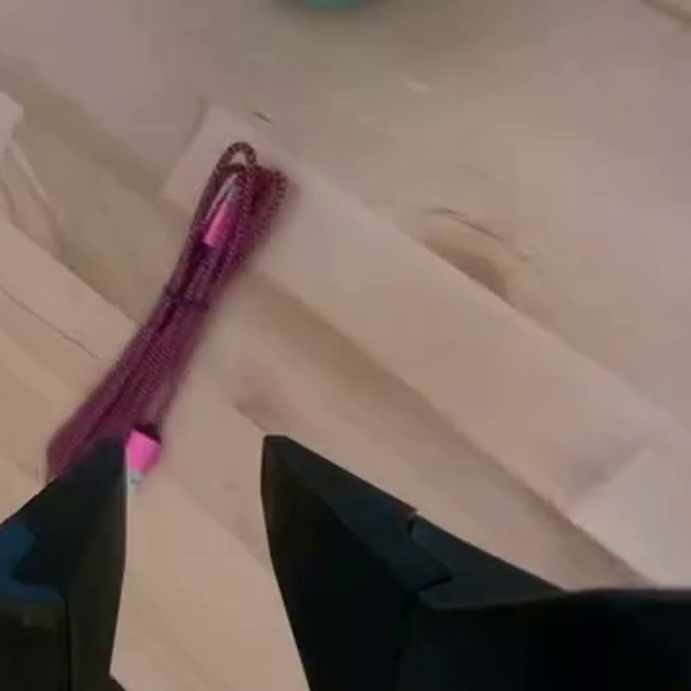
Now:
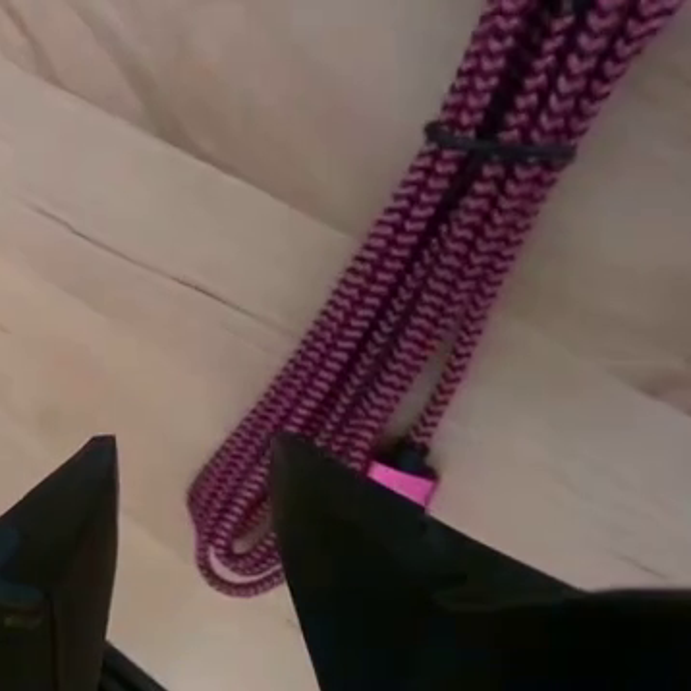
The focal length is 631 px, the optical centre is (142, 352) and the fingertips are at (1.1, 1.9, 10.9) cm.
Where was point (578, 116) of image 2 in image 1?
[210, 293]
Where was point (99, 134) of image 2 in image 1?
[34, 255]
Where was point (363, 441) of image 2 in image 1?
[130, 421]
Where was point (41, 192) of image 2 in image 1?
out of view
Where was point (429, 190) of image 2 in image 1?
[160, 313]
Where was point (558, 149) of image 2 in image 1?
[204, 304]
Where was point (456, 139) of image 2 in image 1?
[170, 294]
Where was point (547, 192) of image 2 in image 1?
[200, 320]
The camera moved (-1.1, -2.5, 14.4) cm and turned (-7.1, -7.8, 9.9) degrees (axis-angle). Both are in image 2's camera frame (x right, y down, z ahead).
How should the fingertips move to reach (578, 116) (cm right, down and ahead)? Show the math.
Same point in image 1: (210, 293)
Lens distortion: small
With the camera's turn undone = (210, 293) rotated by (7.1, 7.8, -9.9) degrees = (282, 192)
Parallax in x = 282 - 578 = -296 px
Pixels from centre = 282 - 142 = 140 px
Depth = (focal length * move right - pixels from centre * move ahead) / parallax = (631 * (-1.1) - 140 * 14.4) / (-296) = (-694.1 - 2016) / (-296) = -2710.1 / (-296) = 9.2 cm
Right of the camera = (x - centre x) * depth / focal length = (578 - 142) * 9.2 / 631 = 6.4 cm
Down from the camera = (y - centre y) * depth / focal length = (116 - 352) * 9.2 / 631 = -3.4 cm
From the fingertips = (right, down, depth) - fingertips = (6.4, -3.4, 9.2) - (1.1, 1.9, 10.9) = (5.3, -5.3, -1.7) cm
Between the fingers? no
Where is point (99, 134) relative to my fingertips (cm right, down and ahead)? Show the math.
Same point in image 1: (34, 255)
Lens distortion: small
With the camera's turn undone = (34, 255) rotated by (7.1, 7.8, -9.9) degrees = (97, 189)
Parallax in y = 189 - 134 = 55 px
Pixels from centre = 189 - 352 = -163 px
Depth = (focal length * move down - pixels from centre * move ahead) / parallax = (631 * (-2.5) - (-163) * 14.4) / 55 = (-1577.5 - (-2347.2)) / 55 = 769.7 / 55 = 14.0 cm
Right of the camera = (x - centre x) * depth / focal length = (99 - 142) * 14.0 / 631 = -1.0 cm
Down from the camera = (y - centre y) * depth / focal length = (134 - 352) * 14.0 / 631 = -4.8 cm
From the fingertips = (right, down, depth) - fingertips = (-1.0, -4.8, 14.0) - (1.1, 1.9, 10.9) = (-2.1, -6.7, 3.1) cm
Between the fingers? no
